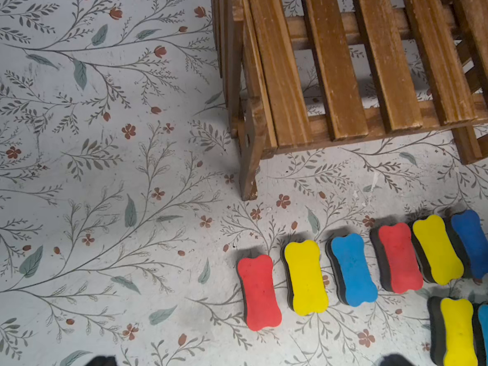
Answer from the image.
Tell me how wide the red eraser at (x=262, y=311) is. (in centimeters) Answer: 3.1 centimeters
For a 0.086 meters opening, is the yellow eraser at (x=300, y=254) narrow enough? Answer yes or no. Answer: Yes
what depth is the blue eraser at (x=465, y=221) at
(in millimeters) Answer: 314 millimeters
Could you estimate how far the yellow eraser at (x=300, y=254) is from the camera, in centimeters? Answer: 29.6 centimeters
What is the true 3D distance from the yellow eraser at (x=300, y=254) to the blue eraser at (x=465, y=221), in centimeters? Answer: 19.4 centimeters
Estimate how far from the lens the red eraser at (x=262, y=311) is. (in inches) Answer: 11.1 inches
